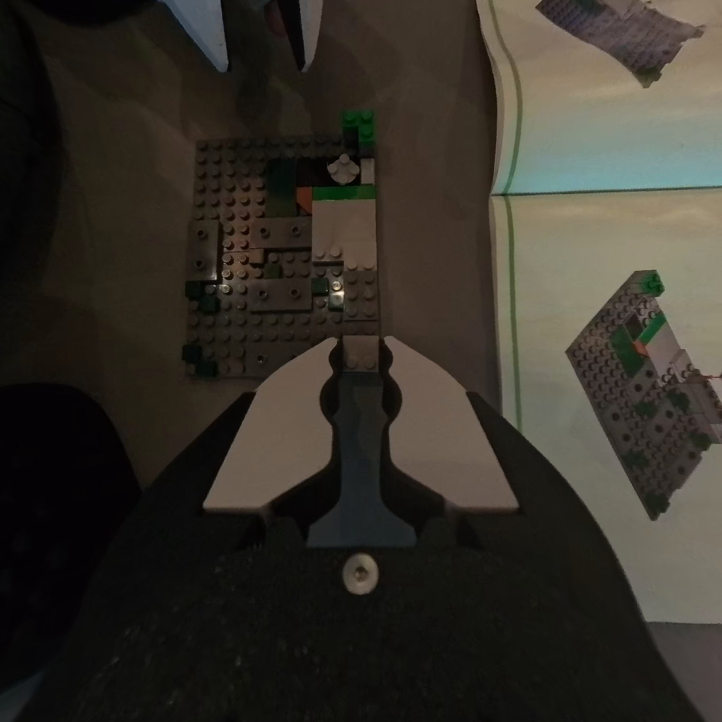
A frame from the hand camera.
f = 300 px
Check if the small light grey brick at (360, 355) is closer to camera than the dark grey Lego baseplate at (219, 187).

yep

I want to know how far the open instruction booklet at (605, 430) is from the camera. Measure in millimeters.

roughly 140 mm

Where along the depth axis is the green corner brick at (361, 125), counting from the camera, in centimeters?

roughly 14.9 cm

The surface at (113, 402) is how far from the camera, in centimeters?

roughly 15.5 cm

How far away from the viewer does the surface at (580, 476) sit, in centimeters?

roughly 13.8 cm

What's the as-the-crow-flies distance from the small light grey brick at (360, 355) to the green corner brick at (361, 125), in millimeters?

roughly 115 mm

